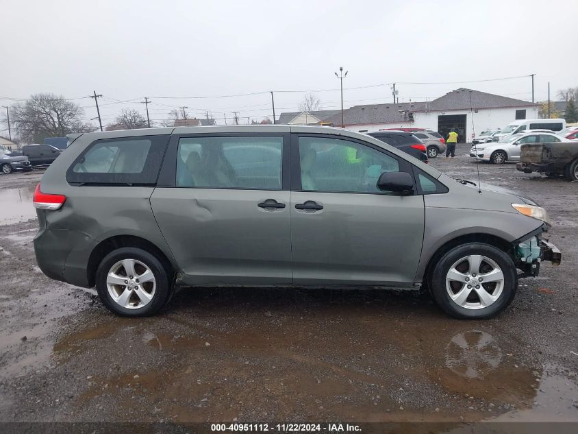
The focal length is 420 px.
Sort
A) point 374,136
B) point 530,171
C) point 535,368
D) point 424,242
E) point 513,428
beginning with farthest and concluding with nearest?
point 530,171
point 374,136
point 424,242
point 535,368
point 513,428

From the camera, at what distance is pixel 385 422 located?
8.36 ft

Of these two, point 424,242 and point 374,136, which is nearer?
point 424,242

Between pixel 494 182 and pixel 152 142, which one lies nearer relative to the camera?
pixel 152 142

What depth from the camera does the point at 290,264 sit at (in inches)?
151

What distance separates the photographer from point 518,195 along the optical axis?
13.4 ft

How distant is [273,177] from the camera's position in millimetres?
3854

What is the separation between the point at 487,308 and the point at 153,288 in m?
3.13

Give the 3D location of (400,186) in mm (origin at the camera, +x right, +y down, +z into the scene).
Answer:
(972, -263, 3632)

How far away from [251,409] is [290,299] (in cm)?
185

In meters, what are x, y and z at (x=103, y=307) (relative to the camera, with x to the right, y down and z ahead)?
(-1.99, 0.97, 4.45)

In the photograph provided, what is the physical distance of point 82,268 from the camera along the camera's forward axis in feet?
13.1

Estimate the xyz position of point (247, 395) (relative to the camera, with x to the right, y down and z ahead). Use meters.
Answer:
(-0.28, 1.22, 2.83)

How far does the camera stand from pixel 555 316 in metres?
3.87

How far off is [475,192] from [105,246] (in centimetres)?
355

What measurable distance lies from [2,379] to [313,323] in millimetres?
2516

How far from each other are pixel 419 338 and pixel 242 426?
174 centimetres

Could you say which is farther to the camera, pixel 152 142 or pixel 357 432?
pixel 152 142

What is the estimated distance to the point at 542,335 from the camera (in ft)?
11.5

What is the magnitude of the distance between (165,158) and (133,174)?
0.35 m

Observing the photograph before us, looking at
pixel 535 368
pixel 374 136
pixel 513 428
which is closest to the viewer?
pixel 513 428

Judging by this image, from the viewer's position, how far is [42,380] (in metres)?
3.10

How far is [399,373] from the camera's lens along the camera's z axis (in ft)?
10.0
